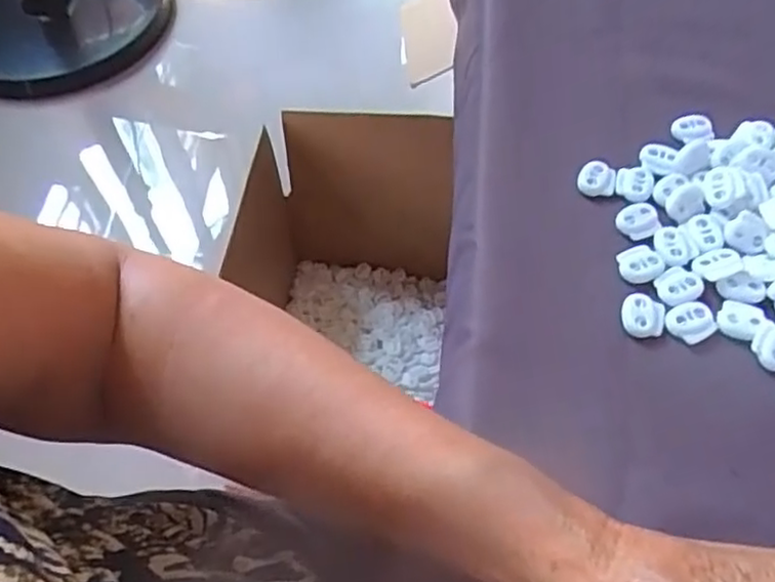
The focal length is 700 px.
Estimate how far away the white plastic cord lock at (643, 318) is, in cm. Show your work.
Endpoints: (642, 293), (642, 338)
Actual span ≈ 2.1 cm
Span in the image = 338 − 293 = 45 px
Depth = focal length × actual span ÷ span in the image = 700 × 2.1 ÷ 45 = 32.7 cm
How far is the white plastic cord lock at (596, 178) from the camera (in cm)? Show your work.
Endpoints: (576, 178), (615, 178)
Actual span ≈ 2.1 cm
Span in the image = 615 − 576 = 39 px
Depth = focal length × actual span ÷ span in the image = 700 × 2.1 ÷ 39 = 37.7 cm
